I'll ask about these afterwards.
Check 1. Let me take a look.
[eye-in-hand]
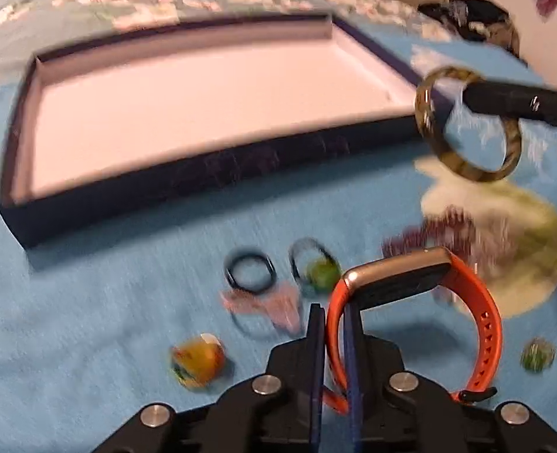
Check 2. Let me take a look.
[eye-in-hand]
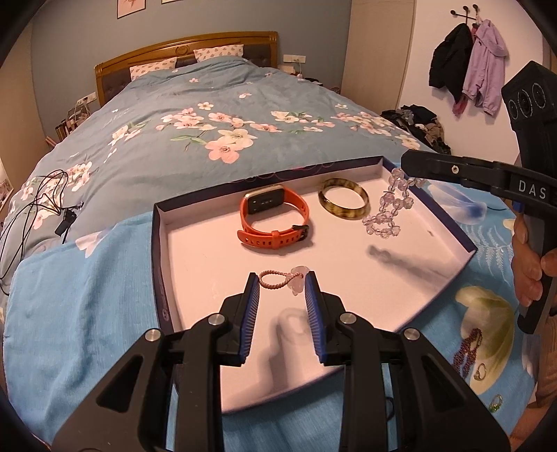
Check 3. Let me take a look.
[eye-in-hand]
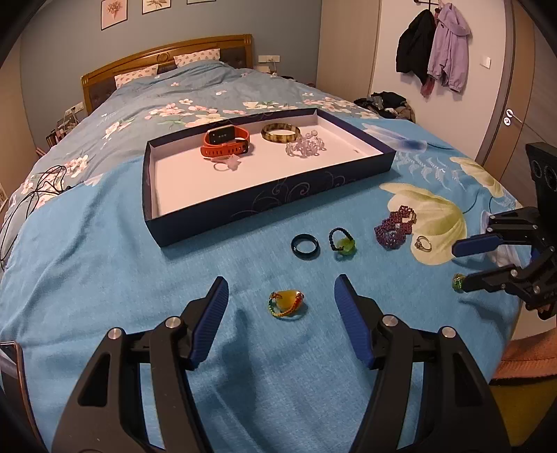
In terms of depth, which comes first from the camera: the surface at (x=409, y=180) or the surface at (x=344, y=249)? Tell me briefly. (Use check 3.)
The closer one is the surface at (x=344, y=249).

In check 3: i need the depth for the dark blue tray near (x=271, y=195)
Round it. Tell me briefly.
Estimated at 0.19 meters.

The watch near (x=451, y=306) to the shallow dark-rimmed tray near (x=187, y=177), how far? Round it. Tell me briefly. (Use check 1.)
Close to 0.15 meters.

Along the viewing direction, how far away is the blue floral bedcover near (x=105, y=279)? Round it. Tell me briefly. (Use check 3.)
The camera is 0.13 meters from the blue floral bedcover near (x=105, y=279).

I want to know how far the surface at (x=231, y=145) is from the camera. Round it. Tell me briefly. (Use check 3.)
Around 0.25 meters.

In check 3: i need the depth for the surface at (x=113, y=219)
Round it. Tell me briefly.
That's 0.18 meters.

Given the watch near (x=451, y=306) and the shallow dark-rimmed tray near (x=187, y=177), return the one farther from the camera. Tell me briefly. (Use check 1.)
The shallow dark-rimmed tray is the farther one.

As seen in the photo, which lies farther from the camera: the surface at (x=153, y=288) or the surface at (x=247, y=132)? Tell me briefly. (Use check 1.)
Farther: the surface at (x=247, y=132)

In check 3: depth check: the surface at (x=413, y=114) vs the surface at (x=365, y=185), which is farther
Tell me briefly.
The surface at (x=413, y=114) is the farther one.

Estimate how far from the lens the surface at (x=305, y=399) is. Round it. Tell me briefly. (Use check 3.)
0.09 meters or so.

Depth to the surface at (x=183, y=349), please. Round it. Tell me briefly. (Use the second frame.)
I'd say 0.06 meters.

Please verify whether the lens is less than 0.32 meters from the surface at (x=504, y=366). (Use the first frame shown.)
Yes

